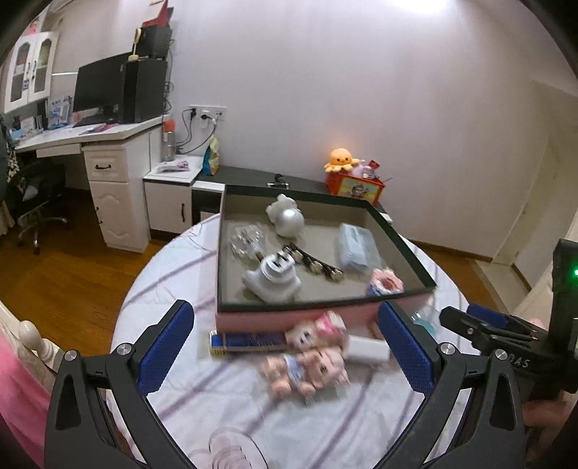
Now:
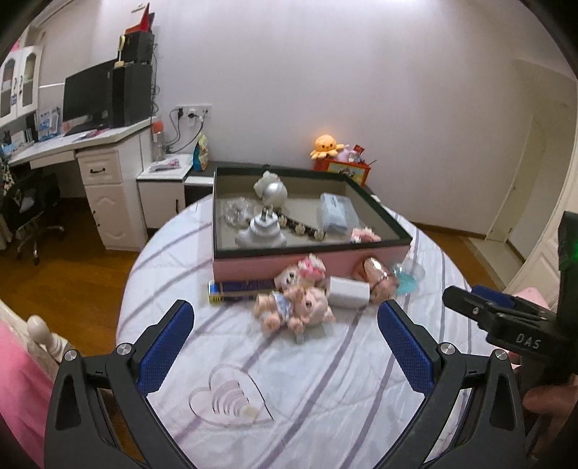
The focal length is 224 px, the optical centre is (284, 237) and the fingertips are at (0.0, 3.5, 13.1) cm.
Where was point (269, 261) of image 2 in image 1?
[281, 316]
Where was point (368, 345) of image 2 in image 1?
[379, 406]
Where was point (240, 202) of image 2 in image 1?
[250, 231]
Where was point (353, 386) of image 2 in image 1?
[361, 448]
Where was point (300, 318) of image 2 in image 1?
[312, 383]
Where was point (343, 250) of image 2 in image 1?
[365, 302]
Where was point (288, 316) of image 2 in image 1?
[299, 381]
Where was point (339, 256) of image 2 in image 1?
[359, 308]
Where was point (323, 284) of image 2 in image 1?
[339, 341]
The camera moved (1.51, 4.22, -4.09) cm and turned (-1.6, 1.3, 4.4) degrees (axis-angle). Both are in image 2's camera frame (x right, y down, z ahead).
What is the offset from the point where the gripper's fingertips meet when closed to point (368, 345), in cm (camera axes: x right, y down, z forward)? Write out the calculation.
Match in image 1: (379, 406)
Lens distortion: too large to triangulate
Depth ≈ 21.3 cm
Right of the camera ≈ 9.3 cm
Down from the camera ≈ 11.9 cm
Offset = (right, down, depth) - fingertips = (9.3, 11.9, 21.3) - (0.0, 3.5, 13.1) = (9.3, 8.4, 8.2) cm
Would the fingertips close on that exact spot? no
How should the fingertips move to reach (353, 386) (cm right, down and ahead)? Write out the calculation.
Match in image 1: (361, 448)
Lens distortion: too large to triangulate
Depth ≈ 17.2 cm
Right of the camera ≈ 6.7 cm
Down from the camera ≈ 14.3 cm
Offset = (right, down, depth) - fingertips = (6.7, 14.3, 17.2) - (0.0, 3.5, 13.1) = (6.7, 10.8, 4.1) cm
Would the fingertips close on that exact spot? no
